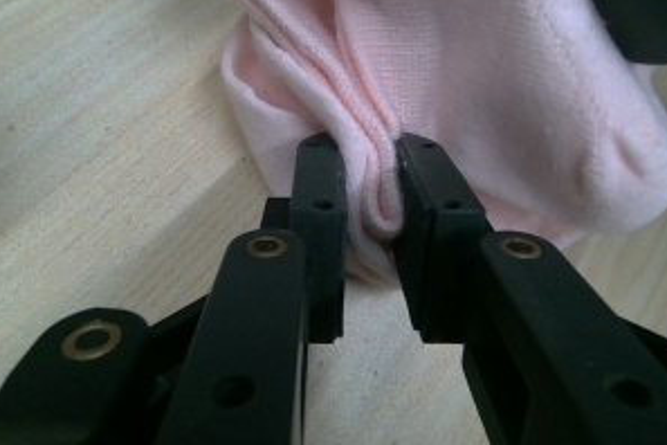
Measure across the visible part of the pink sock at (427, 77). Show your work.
Physical size ~ 6.7 cm
Edges: (235, 107), (617, 49)
Size in pixels = sqrt((617 - 235)**2 + (107 - 49)**2) = 386 px
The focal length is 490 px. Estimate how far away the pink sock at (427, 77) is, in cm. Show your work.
Distance = focal length * physical size / size in pixels = 490 * 6.7 / 386 = 8.5 cm
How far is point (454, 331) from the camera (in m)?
0.072
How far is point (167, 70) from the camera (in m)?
0.112
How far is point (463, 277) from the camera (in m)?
0.068
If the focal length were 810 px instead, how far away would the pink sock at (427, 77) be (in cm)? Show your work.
Distance = focal length * physical size / size in pixels = 810 * 6.7 / 386 = 14.1 cm
